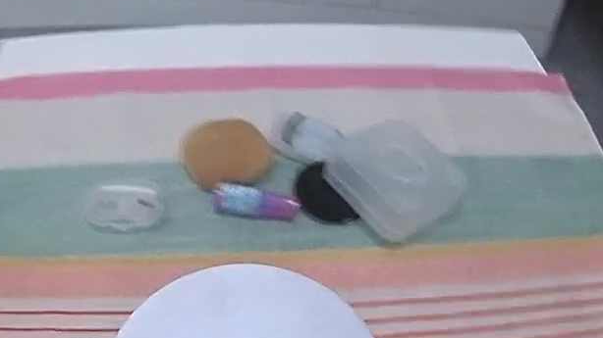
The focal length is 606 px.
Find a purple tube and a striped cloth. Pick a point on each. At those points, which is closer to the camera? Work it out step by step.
Purple tube: pixel (253, 203), depth ≈ 40.4 cm
Striped cloth: pixel (518, 318), depth ≈ 35.5 cm
Depths: 35.5 < 40.4
Answer: striped cloth
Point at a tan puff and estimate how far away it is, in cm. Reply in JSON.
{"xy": [227, 151], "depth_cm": 43.8}
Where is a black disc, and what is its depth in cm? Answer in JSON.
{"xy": [319, 191], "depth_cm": 41.9}
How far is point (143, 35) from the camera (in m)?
0.550
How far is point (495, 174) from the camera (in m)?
0.432
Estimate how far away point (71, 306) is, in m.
0.366
